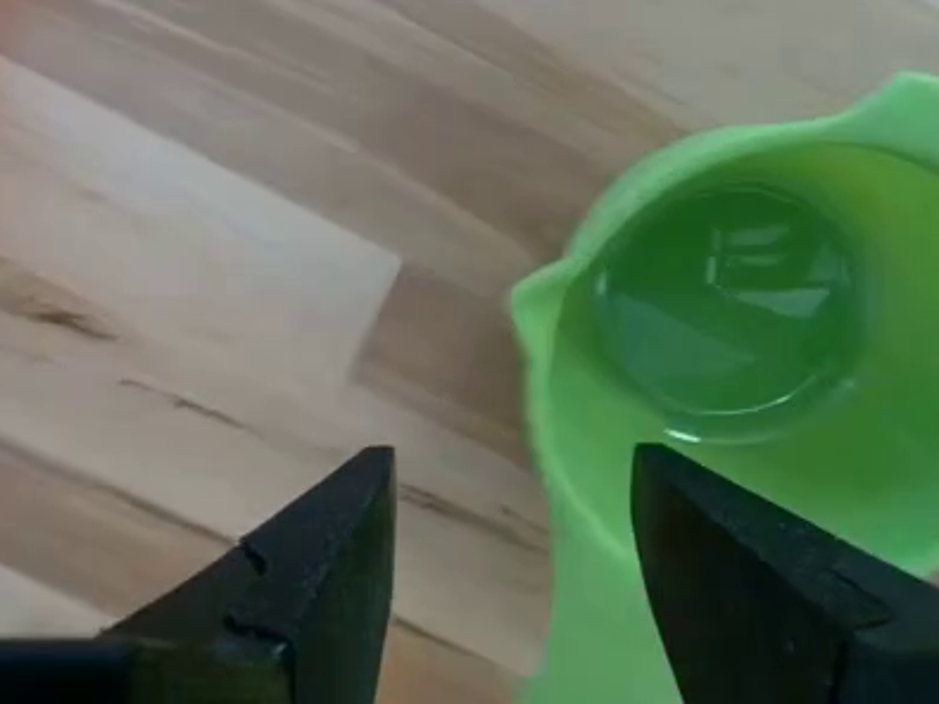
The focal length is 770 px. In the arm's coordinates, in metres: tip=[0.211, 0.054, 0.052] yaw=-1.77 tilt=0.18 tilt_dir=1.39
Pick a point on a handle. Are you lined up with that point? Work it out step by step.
Handle: at (566, 626)
Where the gripper would land: (532, 430)
Gap right in the image: about 0.008 m
Gap up in the image: about -0.041 m
Image right, in the arm's axes = (cos(yaw), sin(yaw)) = (cos(-1.77), sin(-1.77)) = (-0.198, -0.980)
Image up, in the arm's axes = (-sin(yaw), cos(yaw)) = (0.980, -0.198)
Move = gap right * image right + gap up * image up = 0.008 * (-0.198, -0.980) + (-0.041) * (0.980, -0.198) = (-0.042, 0.000) m
New position = tip + move = (0.211, 0.054) + (-0.042, 0.000) = (0.169, 0.054) m
Length of the move = sqrt((-0.042)^2 + 0.000^2) = 0.042 m
Lined up (within 0.02 m)? 0.042 >= 0.02, so no
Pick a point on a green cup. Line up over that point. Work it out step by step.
Green cup: at (792, 355)
Where the gripper would land: (532, 430)
Gap right in the image: about 0.052 m
Gap up in the image: about -0.004 m
Image right, in the arm's axes = (cos(yaw), sin(yaw)) = (cos(-1.77), sin(-1.77)) = (-0.198, -0.980)
Image up, in the arm's axes = (-sin(yaw), cos(yaw)) = (0.980, -0.198)
Move = gap right * image right + gap up * image up = 0.052 * (-0.198, -0.980) + (-0.004) * (0.980, -0.198) = (-0.014, -0.050) m
New position = tip + move = (0.211, 0.054) + (-0.014, -0.050) = (0.197, 0.004) m
Length of the move = sqrt((-0.014)^2 + (-0.050)^2) = 0.052 m
Lined up before moving (within 0.02 m)? 0.052 >= 0.02, so no
